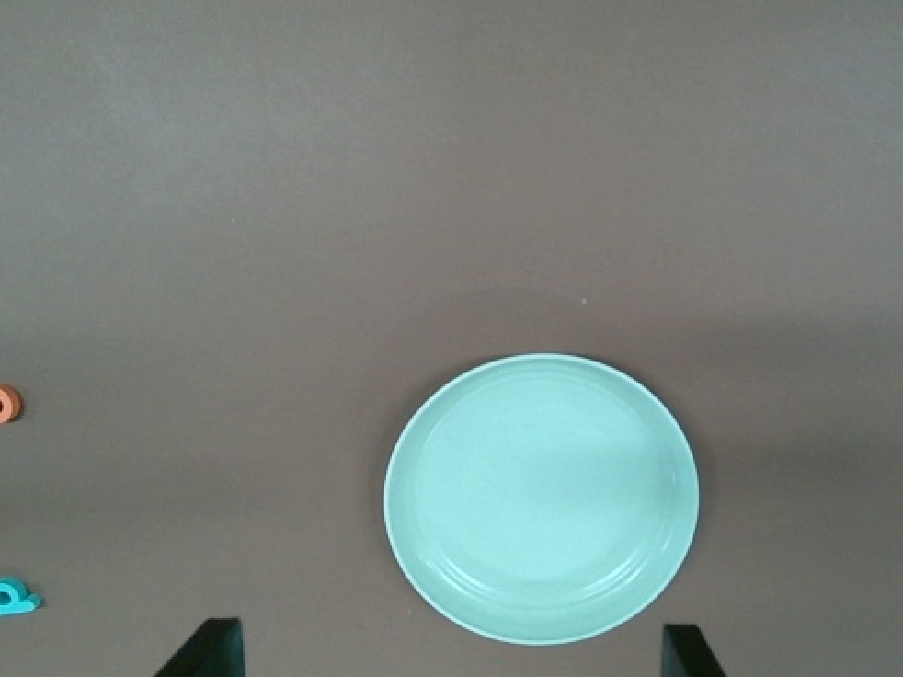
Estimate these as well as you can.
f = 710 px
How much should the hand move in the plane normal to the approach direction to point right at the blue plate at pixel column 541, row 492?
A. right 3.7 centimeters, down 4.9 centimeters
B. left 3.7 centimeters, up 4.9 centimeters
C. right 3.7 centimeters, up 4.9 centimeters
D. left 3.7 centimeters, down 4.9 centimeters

A

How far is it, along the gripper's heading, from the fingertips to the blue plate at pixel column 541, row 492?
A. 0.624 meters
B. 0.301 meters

B

